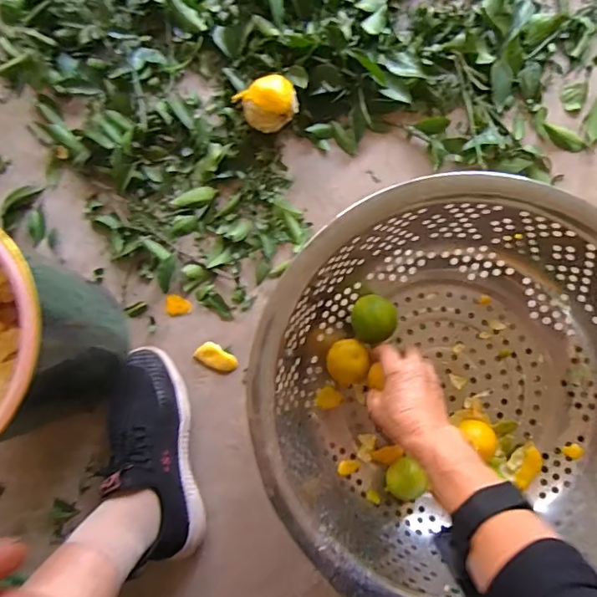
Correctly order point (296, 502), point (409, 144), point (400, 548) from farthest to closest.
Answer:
1. point (409, 144)
2. point (400, 548)
3. point (296, 502)

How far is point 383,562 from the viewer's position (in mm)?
465

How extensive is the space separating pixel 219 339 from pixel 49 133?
1.196 feet

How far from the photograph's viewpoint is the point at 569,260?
0.50 m

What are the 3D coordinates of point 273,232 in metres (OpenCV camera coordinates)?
(-0.032, -0.084, 0.608)

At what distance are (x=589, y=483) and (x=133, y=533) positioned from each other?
0.47 metres

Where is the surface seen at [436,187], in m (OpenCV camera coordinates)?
(0.136, -0.109, 0.465)

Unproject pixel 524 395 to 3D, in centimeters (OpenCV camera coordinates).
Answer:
(26.9, 11.5, 56.3)

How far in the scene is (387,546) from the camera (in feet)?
1.63

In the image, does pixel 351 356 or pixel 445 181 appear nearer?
pixel 445 181

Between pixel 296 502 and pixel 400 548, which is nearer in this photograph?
pixel 296 502

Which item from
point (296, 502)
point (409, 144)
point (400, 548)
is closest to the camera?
point (296, 502)

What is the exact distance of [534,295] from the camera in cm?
56.4

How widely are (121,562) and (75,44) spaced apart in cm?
64.5

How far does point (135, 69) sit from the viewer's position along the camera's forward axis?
64.0cm

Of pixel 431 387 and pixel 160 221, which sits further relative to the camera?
pixel 160 221

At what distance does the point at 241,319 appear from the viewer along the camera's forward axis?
60.0cm

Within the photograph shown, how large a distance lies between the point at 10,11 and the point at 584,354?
87.4 centimetres

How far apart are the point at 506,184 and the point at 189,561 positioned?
1.778 feet

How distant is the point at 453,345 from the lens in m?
0.58

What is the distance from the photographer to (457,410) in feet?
1.85

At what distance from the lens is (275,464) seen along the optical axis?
0.45m

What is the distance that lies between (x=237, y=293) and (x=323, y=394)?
0.546 ft
